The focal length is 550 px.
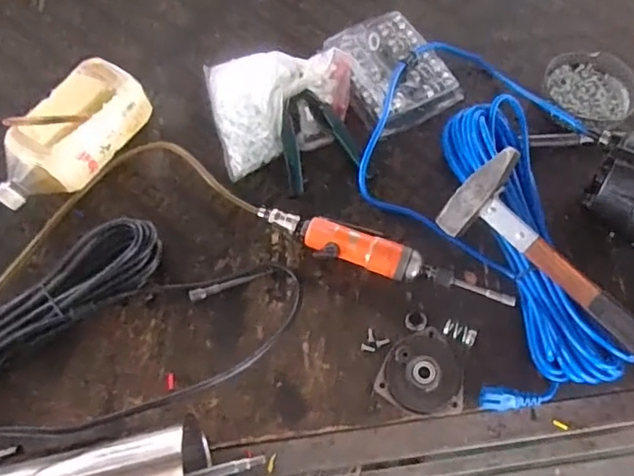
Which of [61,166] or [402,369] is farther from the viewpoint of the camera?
[61,166]

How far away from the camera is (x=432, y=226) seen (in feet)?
2.249

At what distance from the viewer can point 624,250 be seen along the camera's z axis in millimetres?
671

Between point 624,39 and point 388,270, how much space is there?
0.541 metres

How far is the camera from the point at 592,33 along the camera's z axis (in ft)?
2.631

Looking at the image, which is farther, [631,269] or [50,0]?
[50,0]

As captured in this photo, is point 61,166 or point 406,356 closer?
point 406,356

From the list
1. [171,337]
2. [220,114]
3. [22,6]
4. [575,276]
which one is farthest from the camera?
[22,6]

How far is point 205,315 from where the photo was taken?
656mm

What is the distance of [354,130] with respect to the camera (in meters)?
0.752

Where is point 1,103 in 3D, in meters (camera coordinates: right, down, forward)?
(-0.432, -0.184, 0.801)

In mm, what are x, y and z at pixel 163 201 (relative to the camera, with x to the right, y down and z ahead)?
(-195, -46, 725)

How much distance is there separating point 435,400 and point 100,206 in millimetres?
475

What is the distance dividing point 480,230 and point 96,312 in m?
0.469

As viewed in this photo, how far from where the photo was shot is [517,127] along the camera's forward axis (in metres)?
0.691

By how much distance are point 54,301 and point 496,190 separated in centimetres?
51.0

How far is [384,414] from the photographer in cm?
59.3

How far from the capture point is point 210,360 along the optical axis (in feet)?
2.073

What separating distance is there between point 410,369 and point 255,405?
0.173m

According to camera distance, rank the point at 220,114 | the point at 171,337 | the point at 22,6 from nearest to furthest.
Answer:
the point at 171,337, the point at 220,114, the point at 22,6

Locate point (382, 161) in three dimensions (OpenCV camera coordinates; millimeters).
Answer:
(89, -102, 729)

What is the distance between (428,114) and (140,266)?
42.8cm

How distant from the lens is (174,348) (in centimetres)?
64.0
